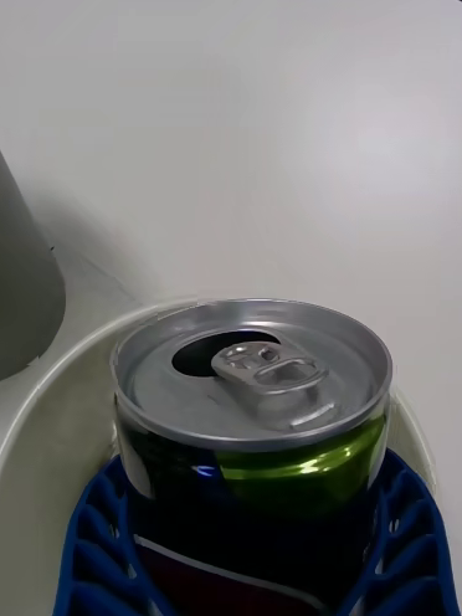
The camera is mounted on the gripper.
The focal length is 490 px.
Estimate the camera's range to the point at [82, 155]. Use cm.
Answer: 56.0
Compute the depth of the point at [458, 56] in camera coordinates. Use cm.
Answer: 62.5
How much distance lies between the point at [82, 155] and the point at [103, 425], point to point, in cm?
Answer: 36.9
